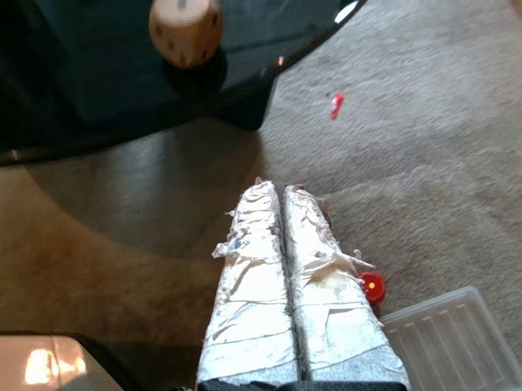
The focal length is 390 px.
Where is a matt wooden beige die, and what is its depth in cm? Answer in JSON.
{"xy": [186, 20], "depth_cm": 33.0}
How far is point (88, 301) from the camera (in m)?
0.743
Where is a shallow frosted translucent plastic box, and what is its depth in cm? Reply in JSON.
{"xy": [465, 374], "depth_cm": 66.2}
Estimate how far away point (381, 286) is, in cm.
67.8
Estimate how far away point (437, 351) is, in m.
0.678
